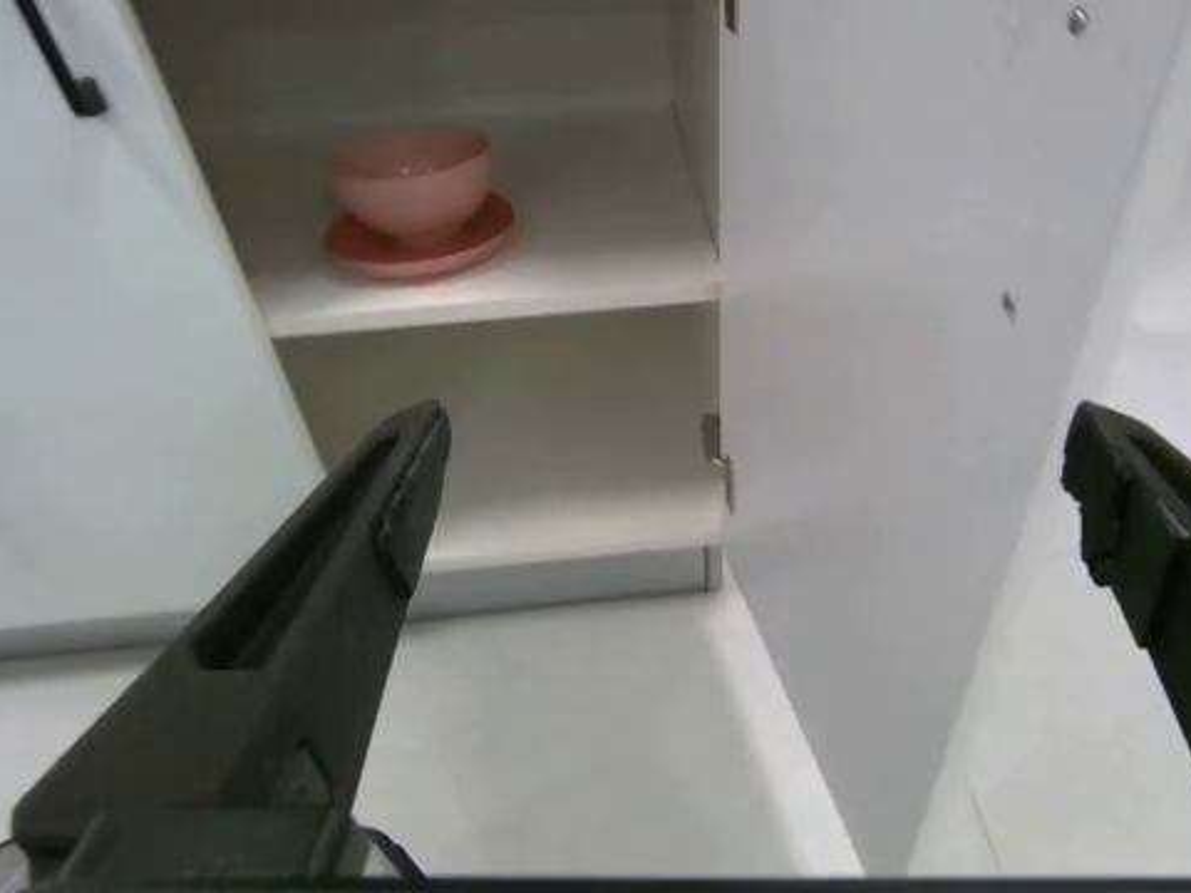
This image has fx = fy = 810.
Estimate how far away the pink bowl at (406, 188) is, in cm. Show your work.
Real span ≈ 12.3 cm
Edges: (338, 195), (486, 181)
Apparent span = √((486 − 338)² + (195 − 181)²) = 149 px
Depth = focal length × real span / apparent span = 810 × 12.3 / 149 = 66.9 cm
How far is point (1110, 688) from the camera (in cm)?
82.0
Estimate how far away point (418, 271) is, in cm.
67.5
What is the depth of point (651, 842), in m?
0.728
